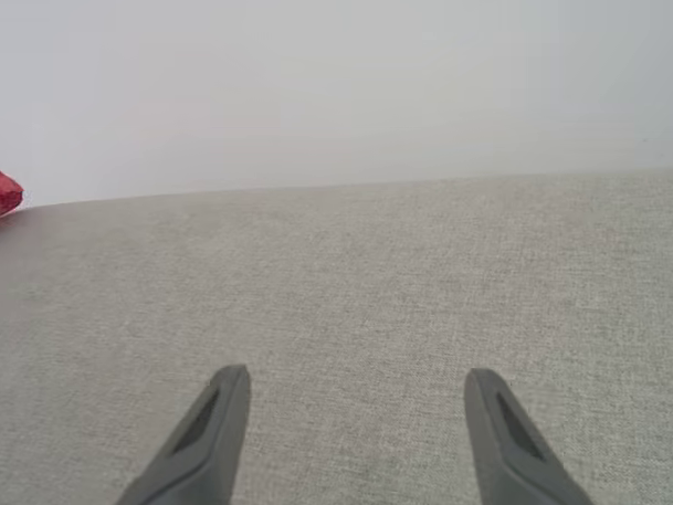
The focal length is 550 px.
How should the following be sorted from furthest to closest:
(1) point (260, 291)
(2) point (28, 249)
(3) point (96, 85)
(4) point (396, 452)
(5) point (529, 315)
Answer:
(3) point (96, 85), (2) point (28, 249), (1) point (260, 291), (5) point (529, 315), (4) point (396, 452)

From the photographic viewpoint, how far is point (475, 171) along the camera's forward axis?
56.7cm

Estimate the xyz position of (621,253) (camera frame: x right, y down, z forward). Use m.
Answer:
(0.131, 0.001, 0.248)

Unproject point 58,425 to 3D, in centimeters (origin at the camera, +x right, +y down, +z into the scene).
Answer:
(-12.6, 7.9, 24.5)

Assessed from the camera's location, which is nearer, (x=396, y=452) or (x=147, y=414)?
(x=396, y=452)

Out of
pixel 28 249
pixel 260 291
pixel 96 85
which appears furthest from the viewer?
pixel 96 85

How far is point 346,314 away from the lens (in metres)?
0.26

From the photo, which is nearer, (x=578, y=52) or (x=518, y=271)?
(x=518, y=271)

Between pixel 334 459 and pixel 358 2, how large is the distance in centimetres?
43.9

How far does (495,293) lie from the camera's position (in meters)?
0.24

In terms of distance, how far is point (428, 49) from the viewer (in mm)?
514

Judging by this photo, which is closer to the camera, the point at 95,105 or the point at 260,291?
the point at 260,291

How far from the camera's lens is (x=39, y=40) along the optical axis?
2.141 feet

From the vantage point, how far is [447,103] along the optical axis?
1.761 ft

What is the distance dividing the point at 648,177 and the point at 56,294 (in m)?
0.37

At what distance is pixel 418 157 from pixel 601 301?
37.6cm

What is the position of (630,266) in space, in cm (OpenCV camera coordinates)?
(12.9, 0.6, 23.7)

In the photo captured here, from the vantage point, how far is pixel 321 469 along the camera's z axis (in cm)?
19.1

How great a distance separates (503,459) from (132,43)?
0.64m

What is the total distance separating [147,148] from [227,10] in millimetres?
217

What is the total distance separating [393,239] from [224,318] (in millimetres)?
101

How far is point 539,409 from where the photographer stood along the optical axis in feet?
0.61

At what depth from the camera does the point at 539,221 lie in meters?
0.29
